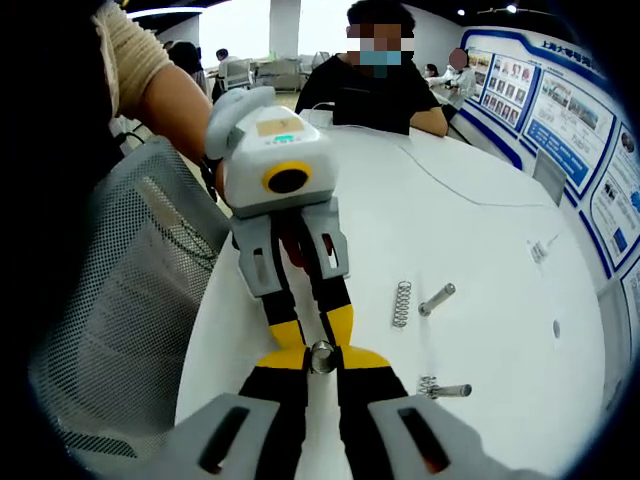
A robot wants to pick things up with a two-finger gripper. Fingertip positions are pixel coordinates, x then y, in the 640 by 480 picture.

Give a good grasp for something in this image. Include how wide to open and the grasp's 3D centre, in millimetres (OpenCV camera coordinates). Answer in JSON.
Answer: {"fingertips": [[430, 317], [439, 285]], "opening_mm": 41, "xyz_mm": [117, 57, 195]}

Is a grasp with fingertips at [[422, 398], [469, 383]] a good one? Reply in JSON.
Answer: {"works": true}

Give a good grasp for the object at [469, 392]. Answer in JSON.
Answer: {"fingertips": [[439, 404], [455, 379]]}

